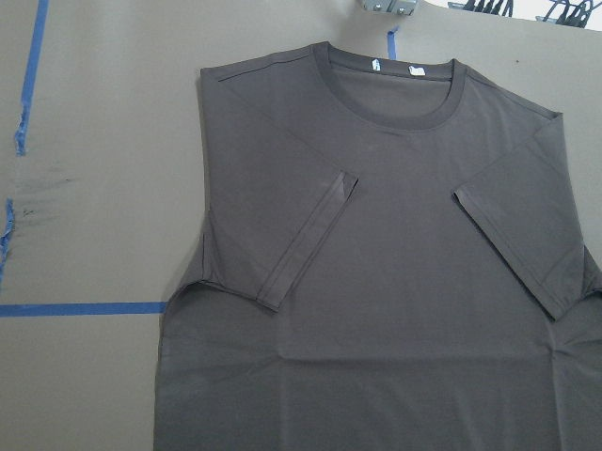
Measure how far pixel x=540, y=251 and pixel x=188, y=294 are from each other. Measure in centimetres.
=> 38.5 cm
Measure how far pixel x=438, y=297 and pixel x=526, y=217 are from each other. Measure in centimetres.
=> 15.5 cm
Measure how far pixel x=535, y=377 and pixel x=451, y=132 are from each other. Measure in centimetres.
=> 28.4 cm
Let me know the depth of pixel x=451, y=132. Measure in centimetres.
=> 52.5 cm
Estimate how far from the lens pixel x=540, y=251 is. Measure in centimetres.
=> 49.2 cm
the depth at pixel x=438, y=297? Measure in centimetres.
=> 44.9 cm
